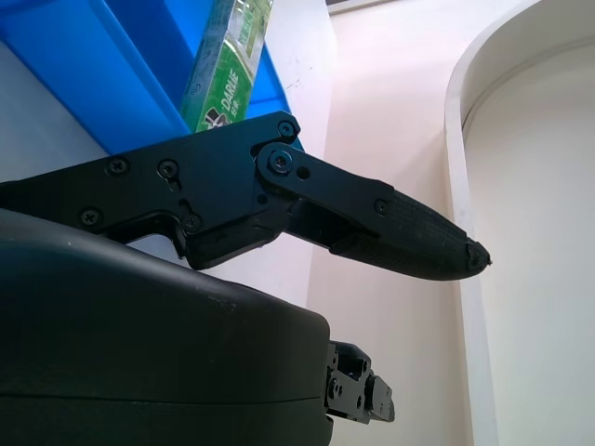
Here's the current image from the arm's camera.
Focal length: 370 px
Is the point at (524,316) more remote from the camera than the green box seen at (224,79)?
A: Yes
B: No
Answer: A: Yes
Depth check: is the point at (333,148) in front of the point at (420,357) from the camera's point of view?
A: Yes
B: No
Answer: B: No
What's the camera's distance to the point at (371,111)?
A: 539 mm
B: 1008 mm
C: 1884 mm
D: 3521 mm
Answer: B: 1008 mm
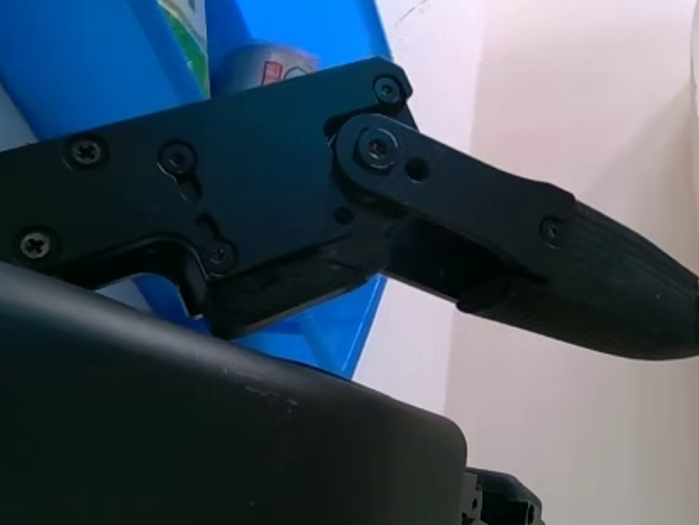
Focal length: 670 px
Is the point at (351,48) more remote from the camera than the point at (664,237)?
A: Yes
B: No
Answer: B: No
Depth check: is the point at (452,102) in front of the point at (58,31) from the camera's point of view?
A: No
B: Yes
Answer: A: No
What's the camera's distance to the point at (676,456)?
A: 155 mm
B: 327 mm
C: 693 mm
Answer: C: 693 mm
